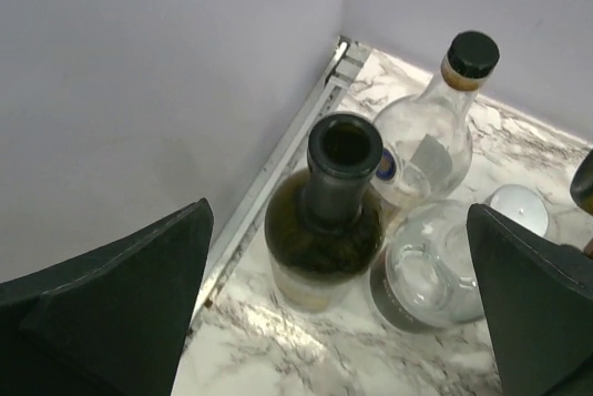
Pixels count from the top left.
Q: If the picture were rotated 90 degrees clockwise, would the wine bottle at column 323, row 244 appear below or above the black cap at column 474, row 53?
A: above
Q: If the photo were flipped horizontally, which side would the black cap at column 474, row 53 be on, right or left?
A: left
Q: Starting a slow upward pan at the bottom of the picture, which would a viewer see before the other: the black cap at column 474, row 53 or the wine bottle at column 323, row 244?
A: the wine bottle
